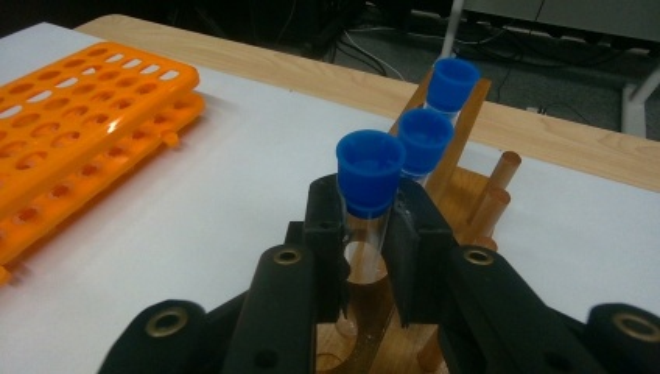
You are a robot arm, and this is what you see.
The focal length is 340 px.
* **depth to the orange rack seen at (x=92, y=111):** 24 centimeters
* **measured depth of the blue cap seen at (x=369, y=150):** 8 centimeters
* **longest extent of the blue cap seen at (x=369, y=150):** 2 centimeters
